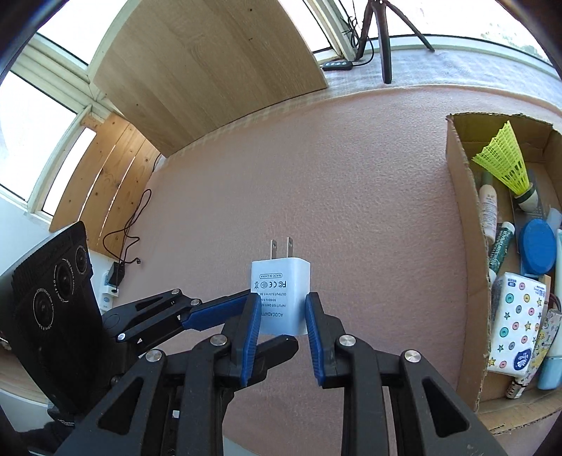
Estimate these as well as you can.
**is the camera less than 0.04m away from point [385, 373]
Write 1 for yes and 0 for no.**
0

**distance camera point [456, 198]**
0.161m, roughly.

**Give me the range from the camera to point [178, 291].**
0.156m, roughly.

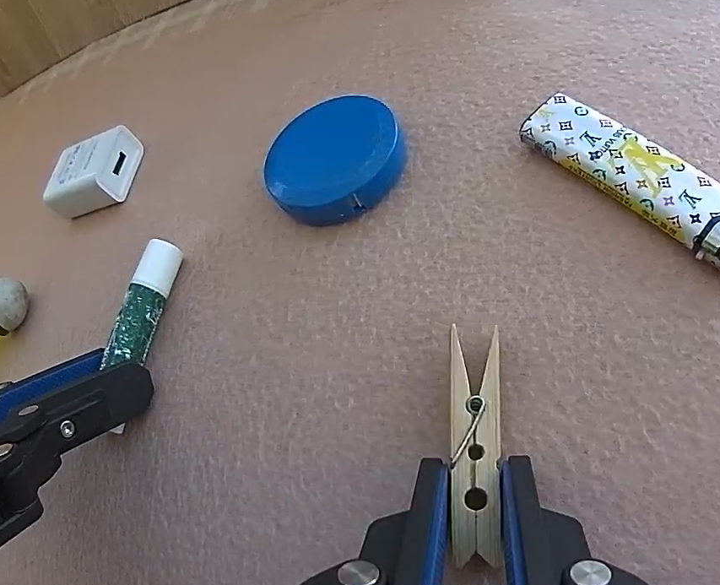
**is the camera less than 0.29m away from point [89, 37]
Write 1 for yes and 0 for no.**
0

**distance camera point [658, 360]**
0.116m, roughly.

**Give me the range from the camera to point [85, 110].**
0.309m, roughly.

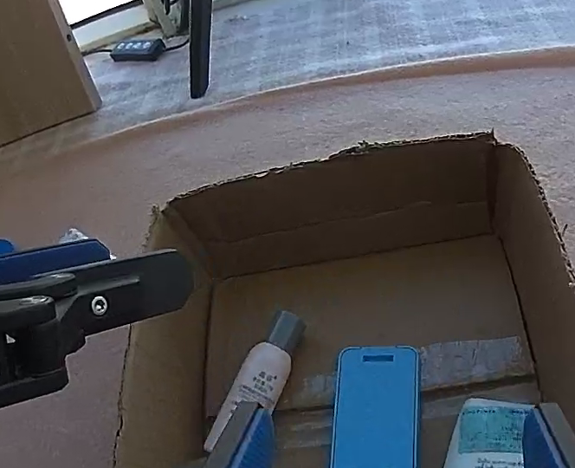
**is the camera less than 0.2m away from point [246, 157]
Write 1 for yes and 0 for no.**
0

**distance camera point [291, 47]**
0.439m, roughly.

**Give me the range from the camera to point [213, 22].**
0.514m, roughly.

